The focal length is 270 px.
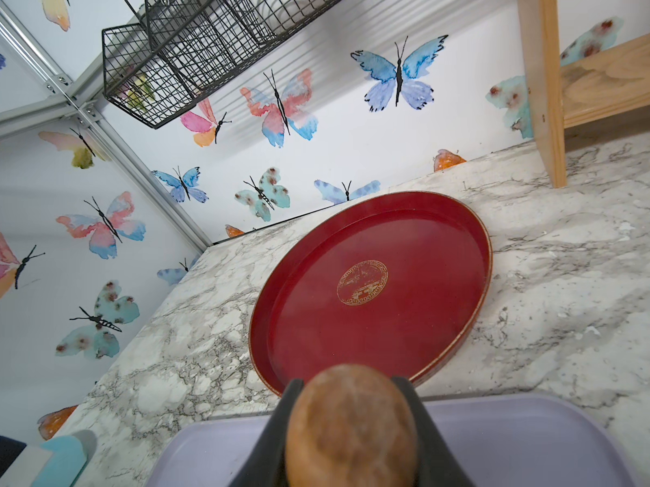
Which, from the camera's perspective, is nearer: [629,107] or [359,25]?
[629,107]

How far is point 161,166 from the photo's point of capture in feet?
2.241

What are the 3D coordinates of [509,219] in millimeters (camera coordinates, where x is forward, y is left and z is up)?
(300, -213, 26)

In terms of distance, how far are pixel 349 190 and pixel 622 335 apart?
448mm

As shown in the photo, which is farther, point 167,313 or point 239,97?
point 167,313

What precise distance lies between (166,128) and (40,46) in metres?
0.248

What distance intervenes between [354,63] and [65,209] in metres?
0.622

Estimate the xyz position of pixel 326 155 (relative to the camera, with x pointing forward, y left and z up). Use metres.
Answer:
(0.539, -0.006, 0.163)

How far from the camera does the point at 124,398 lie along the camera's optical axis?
0.430 m

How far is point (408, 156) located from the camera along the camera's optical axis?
0.485 metres

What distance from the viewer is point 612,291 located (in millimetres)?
198

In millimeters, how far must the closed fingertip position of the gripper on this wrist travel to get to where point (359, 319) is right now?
212

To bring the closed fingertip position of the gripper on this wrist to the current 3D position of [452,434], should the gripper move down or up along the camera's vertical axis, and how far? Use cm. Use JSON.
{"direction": "down", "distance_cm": 7.6}

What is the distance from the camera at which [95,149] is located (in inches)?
25.26

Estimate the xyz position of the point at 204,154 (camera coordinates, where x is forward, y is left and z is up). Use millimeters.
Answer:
(628, 267, 188)

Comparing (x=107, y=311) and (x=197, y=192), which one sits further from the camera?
(x=197, y=192)

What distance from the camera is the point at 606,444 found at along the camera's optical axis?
0.483ft

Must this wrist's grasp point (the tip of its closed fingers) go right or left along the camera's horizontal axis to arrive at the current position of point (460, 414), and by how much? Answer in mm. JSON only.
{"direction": "right", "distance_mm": 92}

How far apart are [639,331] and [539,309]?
5.7cm

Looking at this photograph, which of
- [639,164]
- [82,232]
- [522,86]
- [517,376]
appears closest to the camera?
[517,376]

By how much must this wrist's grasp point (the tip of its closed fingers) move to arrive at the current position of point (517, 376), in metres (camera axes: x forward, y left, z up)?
(0.097, -0.136, -0.041)

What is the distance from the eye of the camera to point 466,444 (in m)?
0.180

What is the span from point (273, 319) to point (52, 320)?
0.460 m

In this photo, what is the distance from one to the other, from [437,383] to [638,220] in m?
0.228

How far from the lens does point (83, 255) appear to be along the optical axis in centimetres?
59.1

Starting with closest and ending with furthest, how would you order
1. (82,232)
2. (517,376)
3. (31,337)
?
(517,376), (31,337), (82,232)

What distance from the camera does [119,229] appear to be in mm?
651
